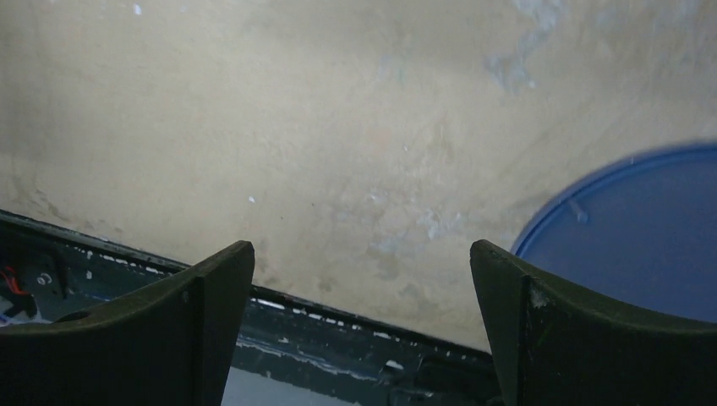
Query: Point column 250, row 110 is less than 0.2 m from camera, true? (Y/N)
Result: N
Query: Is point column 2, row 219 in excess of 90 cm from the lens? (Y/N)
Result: N
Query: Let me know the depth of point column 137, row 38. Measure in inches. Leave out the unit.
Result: 11
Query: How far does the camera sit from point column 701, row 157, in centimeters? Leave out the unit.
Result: 24
